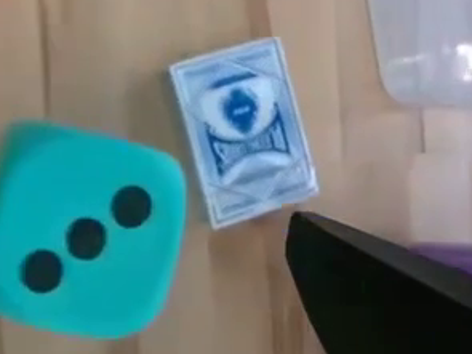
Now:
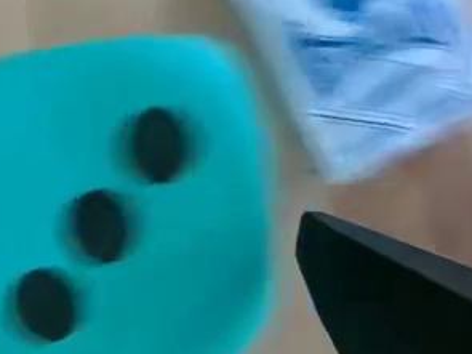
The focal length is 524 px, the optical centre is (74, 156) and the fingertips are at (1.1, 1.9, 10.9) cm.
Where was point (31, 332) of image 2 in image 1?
[28, 285]
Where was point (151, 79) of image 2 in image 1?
[138, 170]
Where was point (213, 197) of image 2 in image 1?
[154, 232]
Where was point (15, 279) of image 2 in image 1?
[31, 252]
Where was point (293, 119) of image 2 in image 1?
[200, 185]
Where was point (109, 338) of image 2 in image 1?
[72, 300]
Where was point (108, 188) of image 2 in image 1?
[96, 219]
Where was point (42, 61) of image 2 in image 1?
[78, 140]
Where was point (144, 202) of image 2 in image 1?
[114, 230]
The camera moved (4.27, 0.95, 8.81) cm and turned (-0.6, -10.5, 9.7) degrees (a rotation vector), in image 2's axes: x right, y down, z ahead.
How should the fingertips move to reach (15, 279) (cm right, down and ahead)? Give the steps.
Same point in image 1: (31, 252)
Lens distortion: small
With the camera's turn undone = (31, 252) rotated by (0.6, 10.5, -9.7) degrees = (143, 245)
Disparity in x = 143 − 15 = 128 px
Pixels from centre = 143 − 74 = 69 px
Depth = (focal length × move right − pixels from centre × move ahead) / disparity = (524 × 4.27 − 69 × 8.81) / 128 = (2237.48 − 607.89) / 128 = 1629.59 / 128 = 12.7 cm
Right of the camera = (x − centre x) × depth / focal length = (15 − 74) × 12.7 / 524 = -1.4 cm
Down from the camera = (y − centre y) × depth / focal length = (279 − 156) × 12.7 / 524 = 3.0 cm
Offset = (right, down, depth) − fingertips = (-1.4, 3.0, 12.7) − (1.1, 1.9, 10.9) = (-2.5, 1.1, 1.8) cm
Is that point where the fingertips would close? maybe
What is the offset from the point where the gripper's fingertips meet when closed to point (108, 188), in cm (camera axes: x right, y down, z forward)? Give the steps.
Same point in image 1: (96, 219)
Lens distortion: small
With the camera's turn undone = (96, 219) rotated by (0.6, 10.5, -9.7) degrees = (204, 202)
Disparity in x = 204 − 108 = 96 px
Pixels from centre = 204 − 74 = 130 px
Depth = (focal length × move right − pixels from centre × move ahead) / disparity = (524 × 4.27 − 130 × 8.81) / 96 = (2237.48 − 1145.3) / 96 = 1092.18 / 96 = 11.4 cm
Right of the camera = (x − centre x) × depth / focal length = (108 − 74) × 11.4 / 524 = 0.7 cm
Down from the camera = (y − centre y) × depth / focal length = (188 − 156) × 11.4 / 524 = 0.7 cm
Offset = (right, down, depth) − fingertips = (0.7, 0.7, 11.4) − (1.1, 1.9, 10.9) = (-0.4, -1.2, 0.5) cm
Is that point where the fingertips would close? maybe
